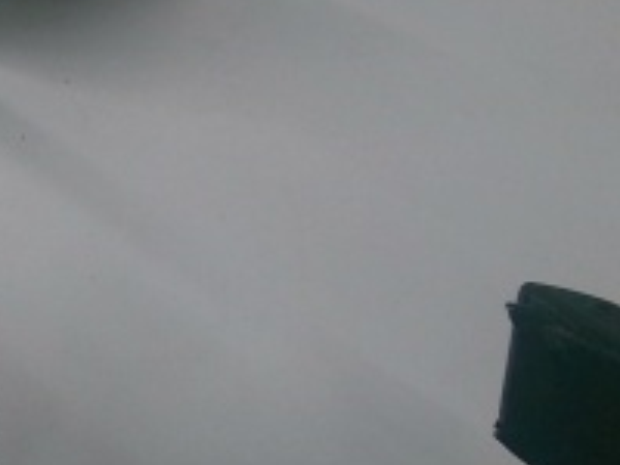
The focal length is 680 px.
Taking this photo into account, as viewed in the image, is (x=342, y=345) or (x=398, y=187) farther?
(x=398, y=187)

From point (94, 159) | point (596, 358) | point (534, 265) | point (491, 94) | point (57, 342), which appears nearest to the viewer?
point (596, 358)

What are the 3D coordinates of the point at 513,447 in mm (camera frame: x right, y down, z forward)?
(27, 29, 96)

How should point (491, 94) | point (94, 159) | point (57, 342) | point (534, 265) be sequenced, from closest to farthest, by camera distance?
point (57, 342) < point (94, 159) < point (534, 265) < point (491, 94)

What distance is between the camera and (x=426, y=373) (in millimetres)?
160

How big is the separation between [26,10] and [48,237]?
10.3 centimetres

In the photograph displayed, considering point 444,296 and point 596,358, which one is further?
point 444,296

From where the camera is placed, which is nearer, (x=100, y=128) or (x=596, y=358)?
(x=596, y=358)

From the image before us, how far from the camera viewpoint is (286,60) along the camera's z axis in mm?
238

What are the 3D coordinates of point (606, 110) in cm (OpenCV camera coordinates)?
(10.6, -4.4, 27.2)

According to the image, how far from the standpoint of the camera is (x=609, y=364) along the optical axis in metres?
0.082

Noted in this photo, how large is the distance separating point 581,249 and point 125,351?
0.137 m

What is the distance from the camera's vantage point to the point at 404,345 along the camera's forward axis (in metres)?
0.164

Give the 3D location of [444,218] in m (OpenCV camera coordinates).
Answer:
(0.037, -0.004, 0.202)

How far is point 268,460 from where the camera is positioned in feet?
0.434

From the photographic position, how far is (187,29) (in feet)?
0.770

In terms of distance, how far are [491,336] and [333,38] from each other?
0.131 meters

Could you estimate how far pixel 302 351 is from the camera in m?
0.153

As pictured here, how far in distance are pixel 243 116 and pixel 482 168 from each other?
7.6 cm

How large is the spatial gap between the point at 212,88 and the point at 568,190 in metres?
0.116

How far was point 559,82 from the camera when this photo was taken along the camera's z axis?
0.913 ft

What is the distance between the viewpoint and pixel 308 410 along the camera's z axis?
0.143 metres
